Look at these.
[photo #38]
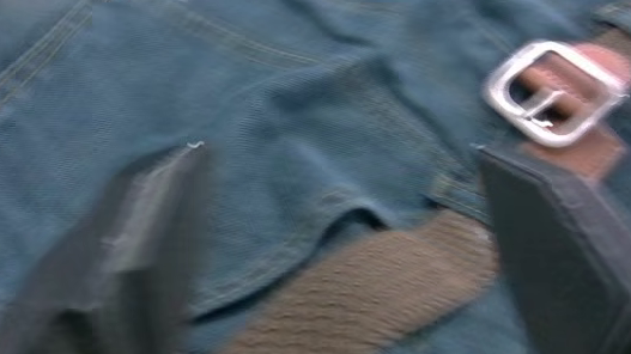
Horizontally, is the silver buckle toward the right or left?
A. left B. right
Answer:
B
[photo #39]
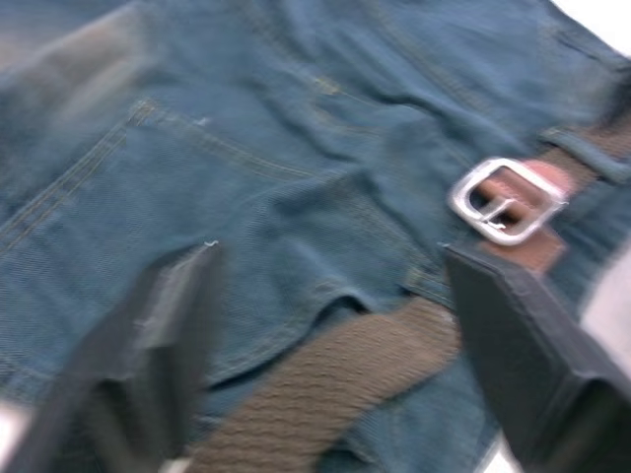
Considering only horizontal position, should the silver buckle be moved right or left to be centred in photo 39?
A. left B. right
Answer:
A
